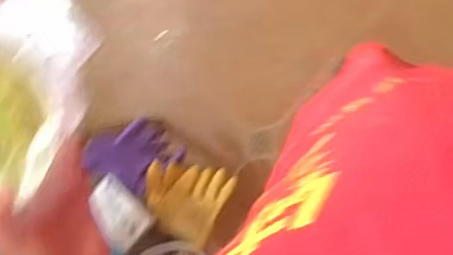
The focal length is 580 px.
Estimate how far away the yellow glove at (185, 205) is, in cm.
111.1
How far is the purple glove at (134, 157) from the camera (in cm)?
112.2
